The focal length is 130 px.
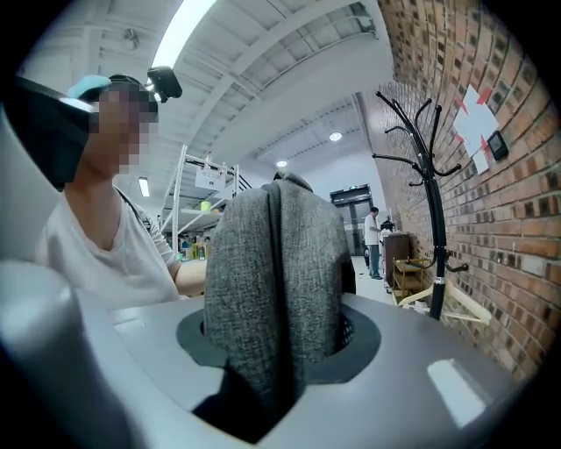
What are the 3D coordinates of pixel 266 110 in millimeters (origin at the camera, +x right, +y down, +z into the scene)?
(-170, -1287, 1254)

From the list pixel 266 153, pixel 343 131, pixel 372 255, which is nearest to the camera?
pixel 372 255

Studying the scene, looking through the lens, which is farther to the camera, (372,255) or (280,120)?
(372,255)

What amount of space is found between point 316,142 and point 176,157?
5551 mm

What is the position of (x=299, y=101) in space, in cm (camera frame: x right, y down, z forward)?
(18.7, -123.1, 105.8)

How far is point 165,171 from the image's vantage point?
7.799ft

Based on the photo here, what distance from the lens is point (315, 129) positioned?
4.69m

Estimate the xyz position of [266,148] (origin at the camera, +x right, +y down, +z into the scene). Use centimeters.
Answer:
(-70.9, -354.3, 583.5)

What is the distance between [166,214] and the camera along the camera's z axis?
227.6 centimetres

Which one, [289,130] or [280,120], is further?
[289,130]

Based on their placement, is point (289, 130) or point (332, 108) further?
point (289, 130)

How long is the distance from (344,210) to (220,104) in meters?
5.53

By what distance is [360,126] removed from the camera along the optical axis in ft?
14.25

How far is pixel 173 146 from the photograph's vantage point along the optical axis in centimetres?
176.3

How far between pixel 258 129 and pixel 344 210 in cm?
502.8

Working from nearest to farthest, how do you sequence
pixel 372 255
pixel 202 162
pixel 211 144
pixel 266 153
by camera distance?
pixel 202 162, pixel 211 144, pixel 372 255, pixel 266 153

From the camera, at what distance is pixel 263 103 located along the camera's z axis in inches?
46.59

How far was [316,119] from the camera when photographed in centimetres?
433.0

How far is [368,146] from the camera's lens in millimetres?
4452

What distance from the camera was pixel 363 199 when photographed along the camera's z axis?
488.3 centimetres

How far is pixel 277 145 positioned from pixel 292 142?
0.68 m

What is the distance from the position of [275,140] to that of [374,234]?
17.607ft

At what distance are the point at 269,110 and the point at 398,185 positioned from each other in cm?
254.3
